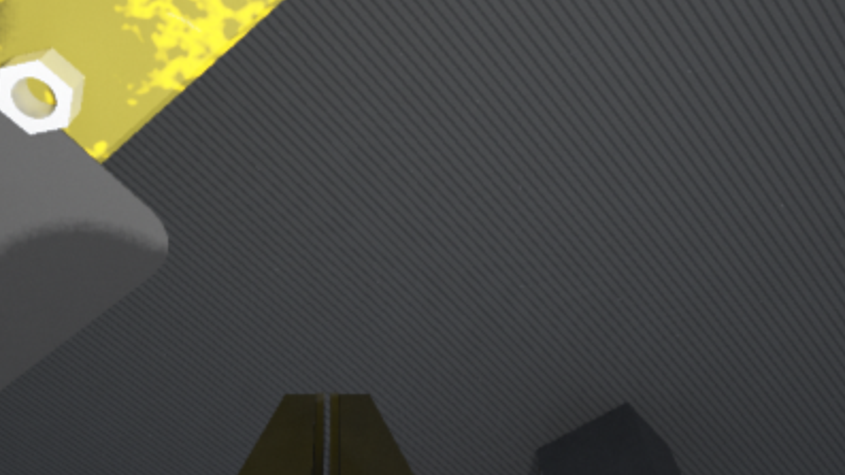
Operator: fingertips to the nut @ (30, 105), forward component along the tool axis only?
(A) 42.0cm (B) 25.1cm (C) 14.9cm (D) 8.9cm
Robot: D
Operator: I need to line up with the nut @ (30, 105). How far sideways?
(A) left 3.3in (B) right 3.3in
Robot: A
